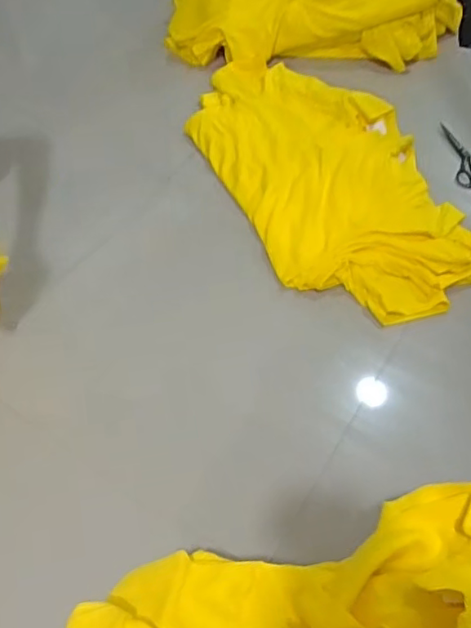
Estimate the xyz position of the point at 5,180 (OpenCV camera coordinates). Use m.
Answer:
(-0.475, -0.275, 1.213)

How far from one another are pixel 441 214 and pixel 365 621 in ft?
2.857

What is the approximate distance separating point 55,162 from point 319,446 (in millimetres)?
845

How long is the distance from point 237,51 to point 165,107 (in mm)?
231

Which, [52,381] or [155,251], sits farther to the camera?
[155,251]

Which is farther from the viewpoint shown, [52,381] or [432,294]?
[432,294]

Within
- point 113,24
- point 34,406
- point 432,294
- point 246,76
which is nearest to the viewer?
point 34,406

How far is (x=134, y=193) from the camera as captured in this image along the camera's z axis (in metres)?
1.247

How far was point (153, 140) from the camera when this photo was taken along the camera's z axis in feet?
4.386

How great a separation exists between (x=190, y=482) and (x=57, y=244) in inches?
21.63

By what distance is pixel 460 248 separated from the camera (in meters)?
1.132

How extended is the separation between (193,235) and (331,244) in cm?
26.6

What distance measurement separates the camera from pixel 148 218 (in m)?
1.191

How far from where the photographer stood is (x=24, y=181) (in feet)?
4.015

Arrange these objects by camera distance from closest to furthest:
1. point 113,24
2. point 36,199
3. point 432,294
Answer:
point 432,294 → point 36,199 → point 113,24

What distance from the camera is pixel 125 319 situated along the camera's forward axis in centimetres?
100.8

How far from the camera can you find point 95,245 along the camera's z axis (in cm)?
114.0

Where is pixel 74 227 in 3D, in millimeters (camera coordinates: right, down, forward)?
(-324, -173, 1177)

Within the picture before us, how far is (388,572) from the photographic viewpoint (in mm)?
531

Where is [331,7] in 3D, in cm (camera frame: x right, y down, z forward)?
(22.6, -71.6, 141.0)

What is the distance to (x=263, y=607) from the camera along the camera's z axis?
1.878ft

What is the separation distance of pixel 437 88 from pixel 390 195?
446 millimetres

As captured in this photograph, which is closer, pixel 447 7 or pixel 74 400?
pixel 74 400
